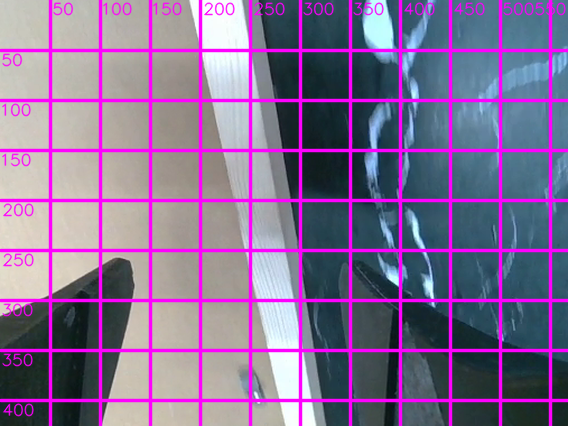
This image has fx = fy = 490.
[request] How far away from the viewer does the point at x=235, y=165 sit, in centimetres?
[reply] Looks like 14.8 centimeters.
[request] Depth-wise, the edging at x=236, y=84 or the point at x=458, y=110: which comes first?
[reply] The edging at x=236, y=84 is nearer the lens.
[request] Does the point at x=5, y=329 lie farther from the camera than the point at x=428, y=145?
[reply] No.
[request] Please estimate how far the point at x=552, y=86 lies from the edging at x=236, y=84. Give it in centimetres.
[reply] Close to 9.4 centimeters.
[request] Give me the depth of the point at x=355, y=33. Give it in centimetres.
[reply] Looks like 14.7 centimeters.
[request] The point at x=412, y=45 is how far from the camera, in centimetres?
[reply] Roughly 14.7 centimeters.
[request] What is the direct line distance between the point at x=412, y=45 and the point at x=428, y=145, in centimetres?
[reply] Best guess: 3.3 centimeters.
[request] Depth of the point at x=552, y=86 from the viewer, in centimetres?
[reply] I'd estimate 14.8 centimeters.
